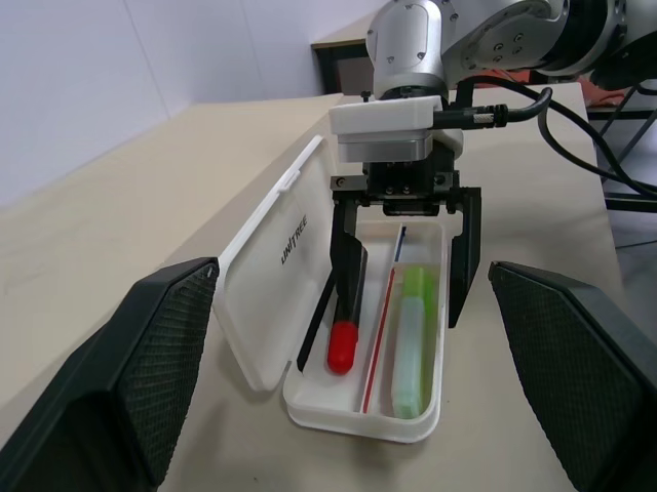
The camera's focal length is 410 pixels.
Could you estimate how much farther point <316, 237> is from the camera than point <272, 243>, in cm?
Compared with point <272, 243>, point <316, 237> is farther from the lens by 6.0 centimetres.

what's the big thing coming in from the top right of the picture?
a robot arm with a gripper

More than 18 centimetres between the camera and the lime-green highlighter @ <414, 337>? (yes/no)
yes

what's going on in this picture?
a robot arm's black gripper is reaching into an open white case of pens and markers on a pale table, with another gripper's dark fingers at the sides of the view.

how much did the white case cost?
can't tell from the photo

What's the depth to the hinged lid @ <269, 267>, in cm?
As far as I can tell, the hinged lid @ <269, 267> is 22.7 centimetres from the camera.

